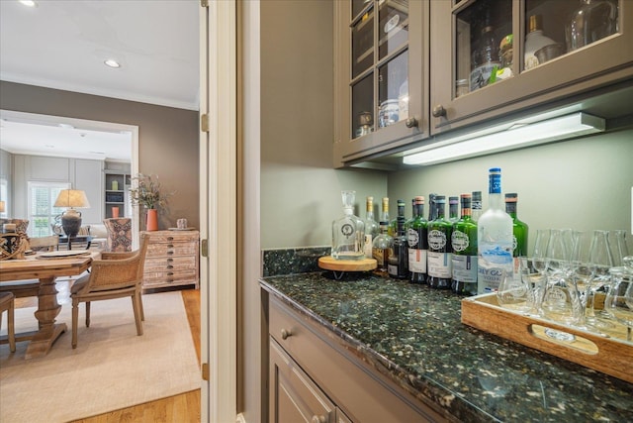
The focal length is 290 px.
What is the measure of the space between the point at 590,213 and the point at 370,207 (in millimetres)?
733

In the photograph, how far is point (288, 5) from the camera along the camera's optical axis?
4.15 ft

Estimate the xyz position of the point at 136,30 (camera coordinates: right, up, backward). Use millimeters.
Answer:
(-1743, 1757, -2818)

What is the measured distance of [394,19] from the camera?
3.51 feet

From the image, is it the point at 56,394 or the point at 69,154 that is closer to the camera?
the point at 56,394

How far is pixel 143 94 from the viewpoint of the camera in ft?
13.9

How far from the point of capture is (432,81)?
90cm

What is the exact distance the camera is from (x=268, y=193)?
1213 millimetres

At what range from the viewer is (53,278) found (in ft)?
7.97

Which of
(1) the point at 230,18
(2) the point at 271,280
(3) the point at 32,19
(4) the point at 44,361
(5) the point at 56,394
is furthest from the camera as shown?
(3) the point at 32,19

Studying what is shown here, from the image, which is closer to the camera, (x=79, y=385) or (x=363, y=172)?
(x=363, y=172)

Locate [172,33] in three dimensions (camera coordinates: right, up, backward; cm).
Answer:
(-142, 176, -287)

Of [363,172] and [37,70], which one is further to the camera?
[37,70]

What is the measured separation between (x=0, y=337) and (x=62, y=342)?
0.54 meters

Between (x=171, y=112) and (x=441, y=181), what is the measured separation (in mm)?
4569

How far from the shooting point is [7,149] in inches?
283

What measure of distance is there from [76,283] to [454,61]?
3138 mm

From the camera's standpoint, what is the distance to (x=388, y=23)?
1.10m

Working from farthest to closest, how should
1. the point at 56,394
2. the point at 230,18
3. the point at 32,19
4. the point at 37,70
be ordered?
the point at 37,70, the point at 32,19, the point at 56,394, the point at 230,18

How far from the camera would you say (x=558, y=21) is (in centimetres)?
68

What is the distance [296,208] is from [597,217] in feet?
3.28

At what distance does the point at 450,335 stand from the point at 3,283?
3.50 m

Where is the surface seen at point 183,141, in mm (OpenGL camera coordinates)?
(-2125, 1122, -4637)
